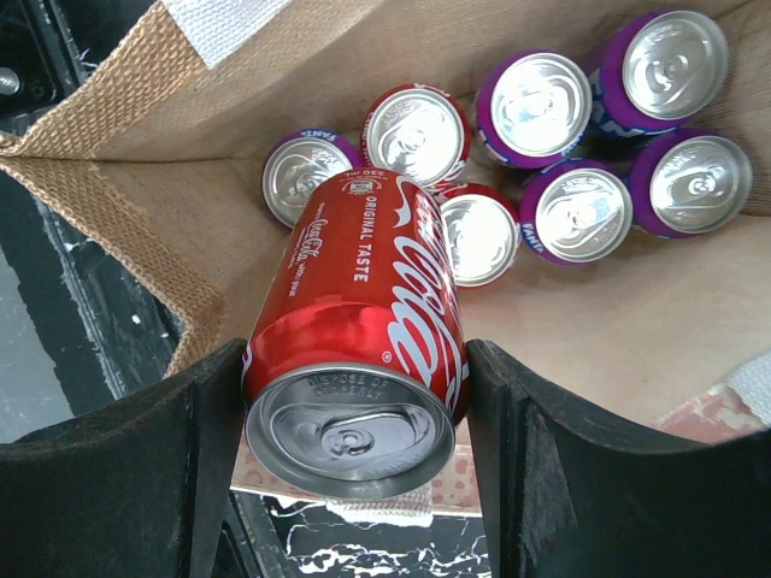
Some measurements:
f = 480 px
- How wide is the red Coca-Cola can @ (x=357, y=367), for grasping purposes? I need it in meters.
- 0.055 m or so.
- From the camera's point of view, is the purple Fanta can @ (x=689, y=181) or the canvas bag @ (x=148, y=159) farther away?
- The purple Fanta can is deeper.
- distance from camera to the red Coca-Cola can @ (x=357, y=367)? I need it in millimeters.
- That's 106 mm.
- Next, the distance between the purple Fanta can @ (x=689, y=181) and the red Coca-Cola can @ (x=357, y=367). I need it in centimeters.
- 25.2 cm
